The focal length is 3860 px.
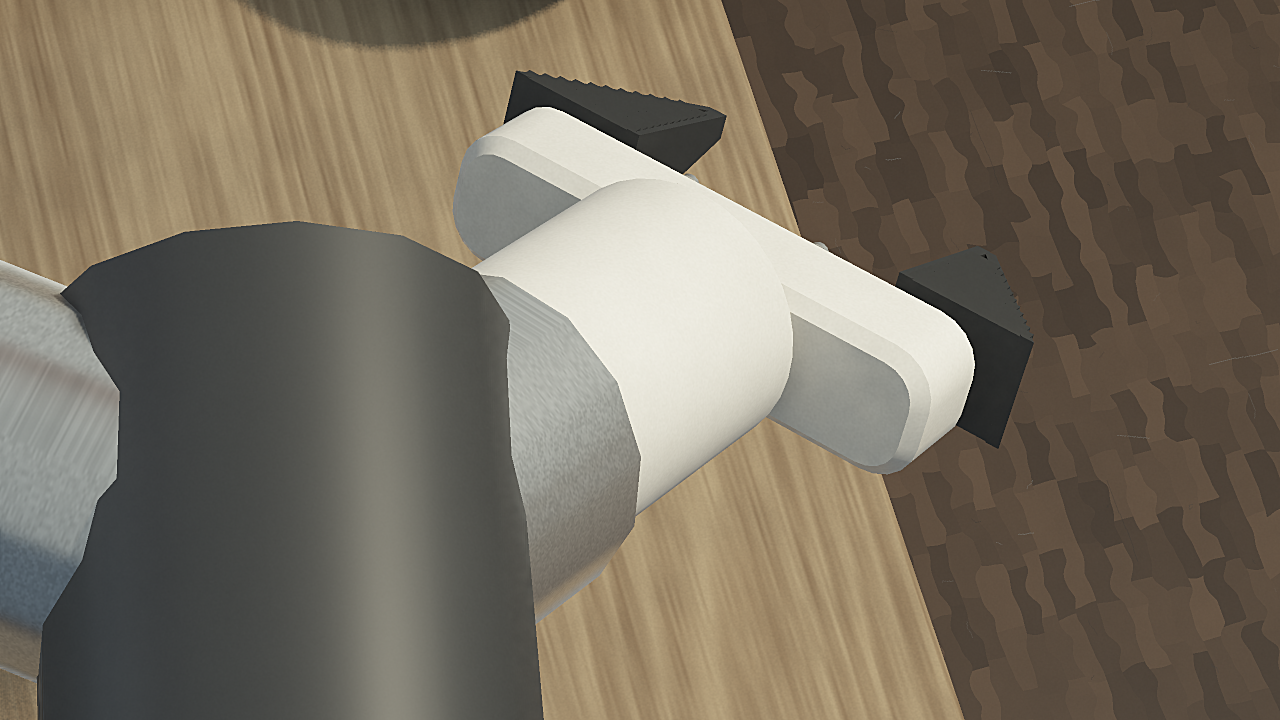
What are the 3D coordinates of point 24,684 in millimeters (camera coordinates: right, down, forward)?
(-175, 92, 1098)

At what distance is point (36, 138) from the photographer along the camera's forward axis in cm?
118.4

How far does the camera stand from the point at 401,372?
0.699m

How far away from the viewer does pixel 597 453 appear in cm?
74.5

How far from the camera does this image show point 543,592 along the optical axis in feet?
2.422

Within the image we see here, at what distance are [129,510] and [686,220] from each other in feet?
0.535

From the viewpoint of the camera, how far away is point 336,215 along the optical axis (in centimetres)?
116.9

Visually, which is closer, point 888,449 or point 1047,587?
point 888,449

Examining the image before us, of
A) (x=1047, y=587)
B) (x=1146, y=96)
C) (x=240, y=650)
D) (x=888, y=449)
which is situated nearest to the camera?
(x=240, y=650)

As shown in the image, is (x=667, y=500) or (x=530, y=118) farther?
(x=667, y=500)

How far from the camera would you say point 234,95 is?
1.190 metres

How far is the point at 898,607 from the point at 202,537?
0.455 metres

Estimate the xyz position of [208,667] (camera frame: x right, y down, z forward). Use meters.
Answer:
(-0.074, 0.053, 0.664)

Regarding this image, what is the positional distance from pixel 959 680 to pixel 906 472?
107 mm

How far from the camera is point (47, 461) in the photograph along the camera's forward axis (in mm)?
691

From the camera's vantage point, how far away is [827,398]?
0.817 metres

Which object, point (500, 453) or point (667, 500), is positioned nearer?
point (500, 453)

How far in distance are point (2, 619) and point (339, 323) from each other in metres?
0.081

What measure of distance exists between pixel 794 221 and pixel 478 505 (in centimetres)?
47.6

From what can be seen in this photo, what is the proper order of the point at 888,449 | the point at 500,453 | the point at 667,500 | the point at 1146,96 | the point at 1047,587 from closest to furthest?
the point at 500,453 < the point at 888,449 < the point at 667,500 < the point at 1047,587 < the point at 1146,96

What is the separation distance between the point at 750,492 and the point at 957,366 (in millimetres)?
310

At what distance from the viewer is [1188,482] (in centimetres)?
178.9

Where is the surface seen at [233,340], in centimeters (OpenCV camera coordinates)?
(-7.3, -0.4, 69.4)
